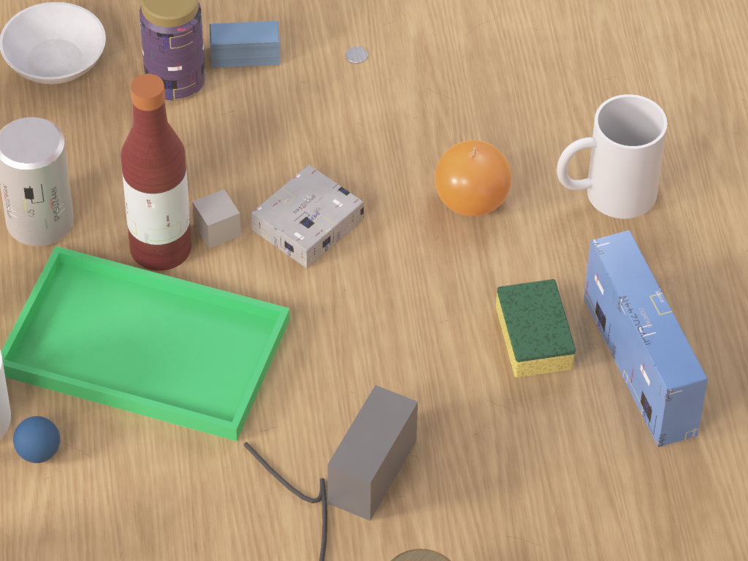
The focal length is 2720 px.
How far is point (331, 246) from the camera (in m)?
2.651
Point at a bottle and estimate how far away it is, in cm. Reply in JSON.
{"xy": [155, 181], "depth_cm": 252.8}
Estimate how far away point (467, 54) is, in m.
2.813
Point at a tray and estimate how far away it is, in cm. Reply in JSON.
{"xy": [144, 342], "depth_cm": 257.3}
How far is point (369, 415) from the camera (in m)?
2.451
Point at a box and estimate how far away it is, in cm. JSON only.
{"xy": [307, 215], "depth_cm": 264.0}
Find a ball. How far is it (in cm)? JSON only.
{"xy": [36, 439], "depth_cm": 245.9}
